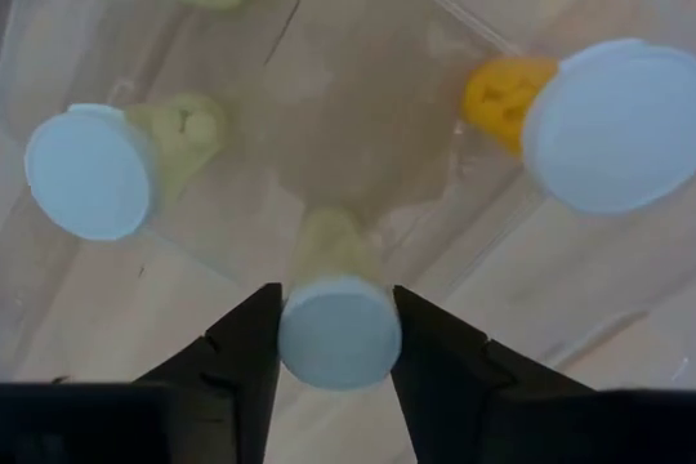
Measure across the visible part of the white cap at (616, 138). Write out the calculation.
Physical size ≈ 2.5 cm
Endpoints: (616, 41), (616, 212)
Apparent size = 212 - 41 = 171 px
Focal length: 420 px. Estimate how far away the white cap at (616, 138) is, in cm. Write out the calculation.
Depth = focal length · physical size / apparent size = 420 · 2.5 / 171 = 6.1 cm
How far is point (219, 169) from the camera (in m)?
0.138
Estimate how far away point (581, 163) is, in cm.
6.2
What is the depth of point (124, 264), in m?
0.158
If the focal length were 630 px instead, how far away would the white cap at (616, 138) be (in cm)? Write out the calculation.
Depth = focal length · physical size / apparent size = 630 · 2.5 / 171 = 9.2 cm
